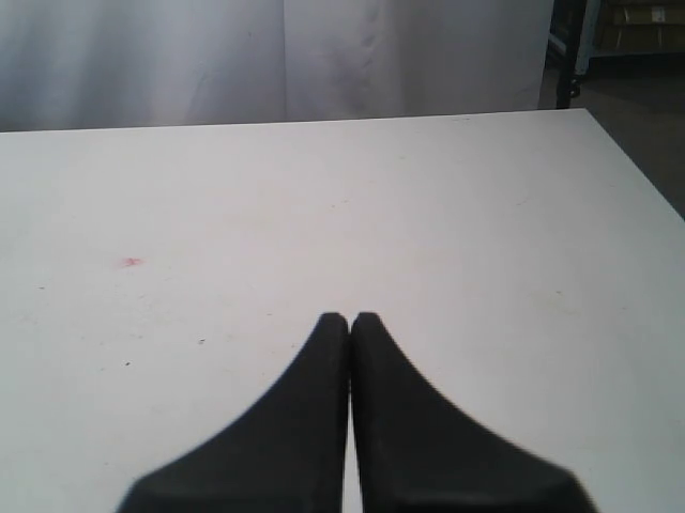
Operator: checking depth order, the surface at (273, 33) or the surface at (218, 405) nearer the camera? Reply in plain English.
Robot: That's the surface at (218, 405).
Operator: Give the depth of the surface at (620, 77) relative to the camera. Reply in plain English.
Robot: I'd estimate 268.3 cm.
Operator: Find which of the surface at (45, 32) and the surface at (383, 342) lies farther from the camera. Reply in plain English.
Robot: I'd go with the surface at (45, 32).
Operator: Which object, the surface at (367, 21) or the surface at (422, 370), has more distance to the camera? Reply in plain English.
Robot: The surface at (367, 21) is further away.
